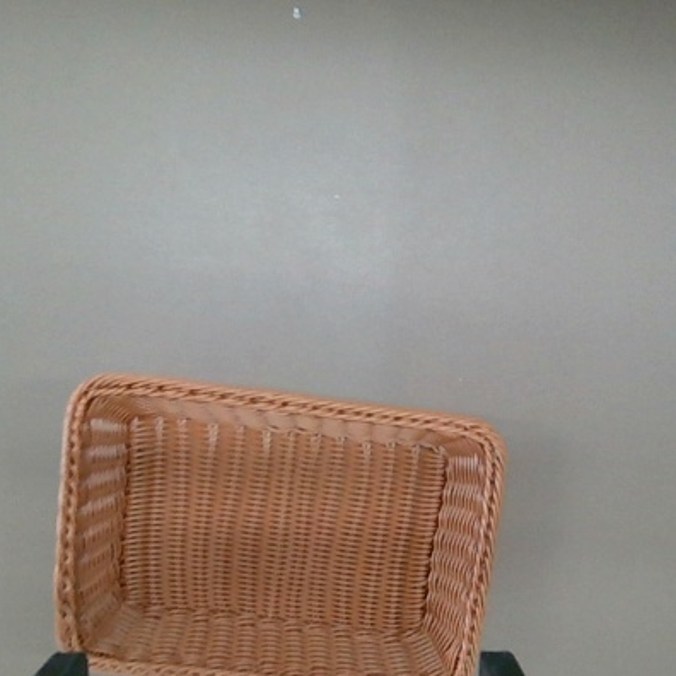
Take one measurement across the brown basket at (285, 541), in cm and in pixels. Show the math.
Physical size ≈ 34.2 cm
Edge pixels: (60, 516), (489, 567)
Size in pixels = sqrt((489 - 60)^2 + (567 - 516)^2) = 432 px
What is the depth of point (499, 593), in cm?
60.1
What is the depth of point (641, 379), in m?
0.574
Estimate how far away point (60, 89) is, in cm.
52.2
